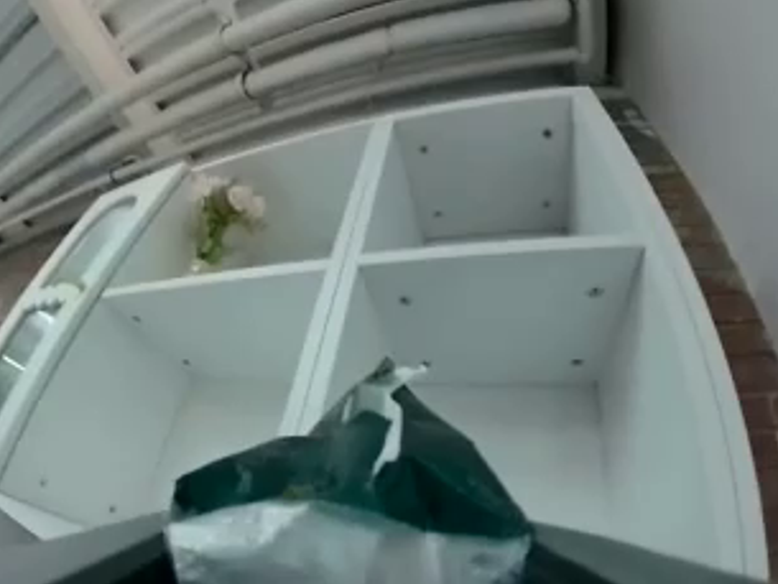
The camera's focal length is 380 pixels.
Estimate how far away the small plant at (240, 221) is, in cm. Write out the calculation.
True span ≈ 12.4 cm
Edges: (198, 223), (264, 220)
Span in pixels = √((264 - 198)² + (223 - 220)²) = 66 px
Depth = focal length · true span / span in pixels = 380 · 12.4 / 66 = 71.4 cm
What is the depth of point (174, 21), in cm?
145.6
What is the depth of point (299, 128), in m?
1.43
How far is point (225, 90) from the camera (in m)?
1.28
